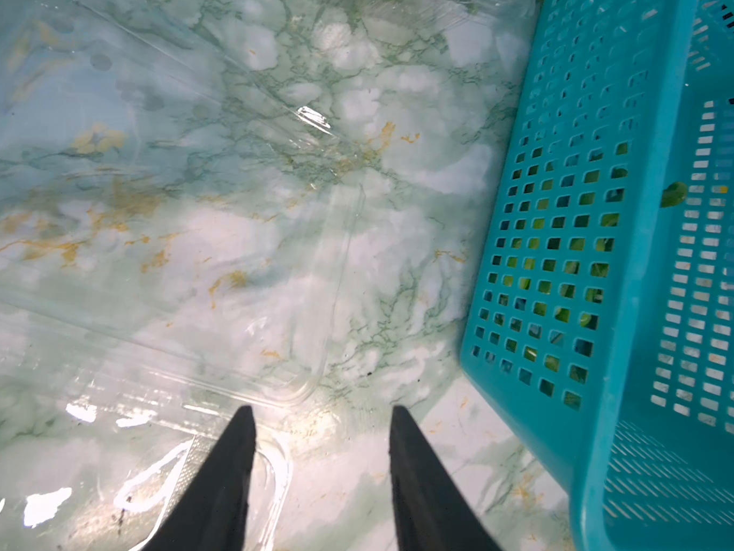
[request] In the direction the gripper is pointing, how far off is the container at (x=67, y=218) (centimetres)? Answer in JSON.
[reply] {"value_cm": 7.6}
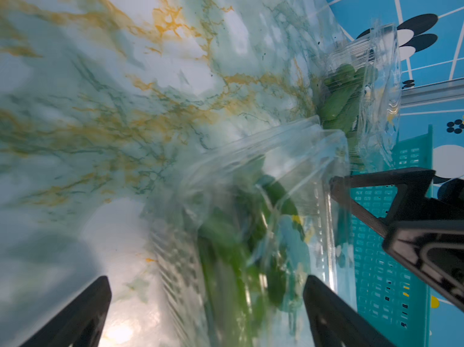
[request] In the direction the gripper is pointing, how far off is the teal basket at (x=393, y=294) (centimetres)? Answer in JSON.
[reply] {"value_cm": 10.1}
